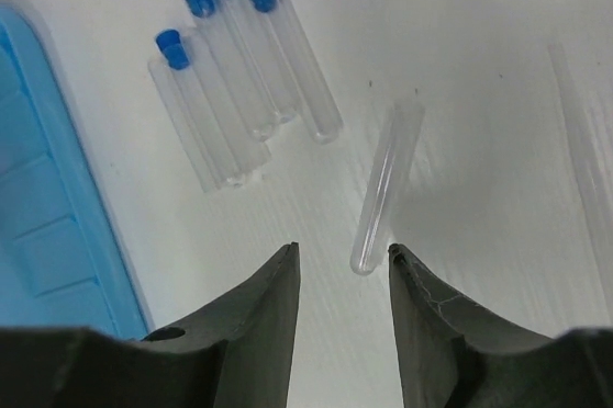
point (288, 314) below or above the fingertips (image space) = below
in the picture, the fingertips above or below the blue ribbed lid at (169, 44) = below
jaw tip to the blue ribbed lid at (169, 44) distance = 0.141 m
